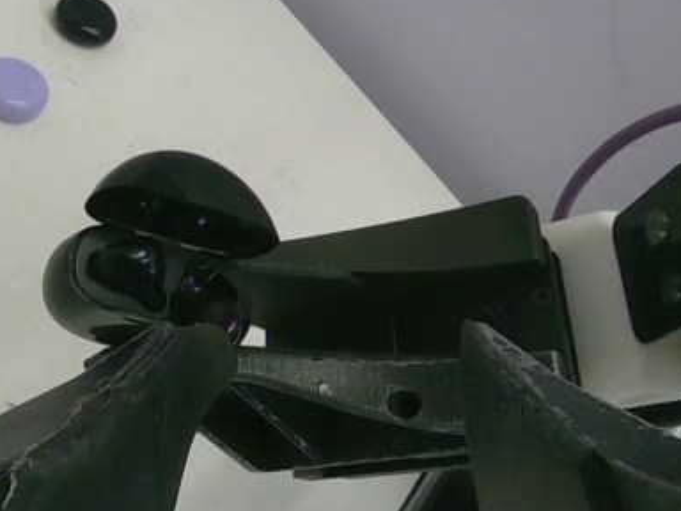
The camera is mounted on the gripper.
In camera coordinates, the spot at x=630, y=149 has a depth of 26.6 in.
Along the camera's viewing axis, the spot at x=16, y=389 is 16.0 in out.
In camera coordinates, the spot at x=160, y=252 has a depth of 6.0 in.
